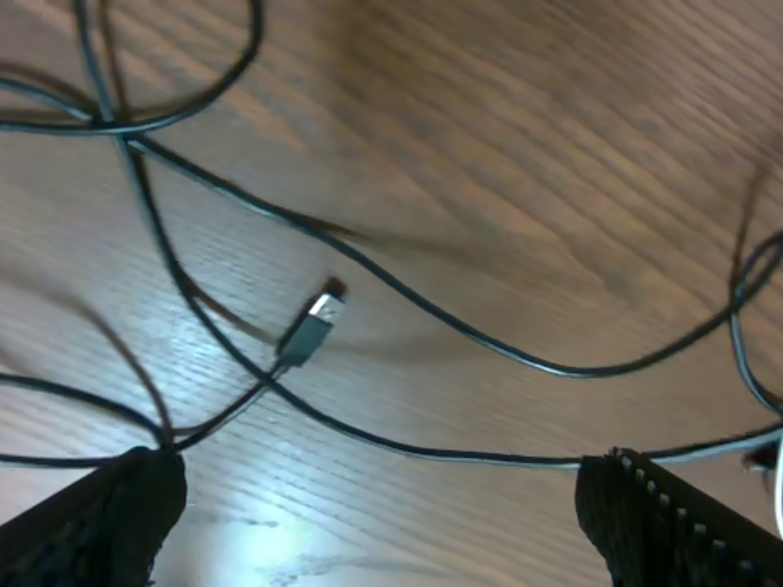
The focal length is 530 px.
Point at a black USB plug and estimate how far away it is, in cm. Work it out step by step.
Position in the image: (305, 335)
Opposite edges: (283, 366), (335, 295)
Span in pixels = √((335 - 283)² + (366 - 295)²) = 88 px
Real span ≈ 4.2 cm
Depth = focal length · real span / span in pixels = 530 · 4.2 / 88 = 25.3 cm
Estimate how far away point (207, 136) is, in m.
0.228
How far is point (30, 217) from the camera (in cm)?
22.8
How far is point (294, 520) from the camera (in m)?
0.281
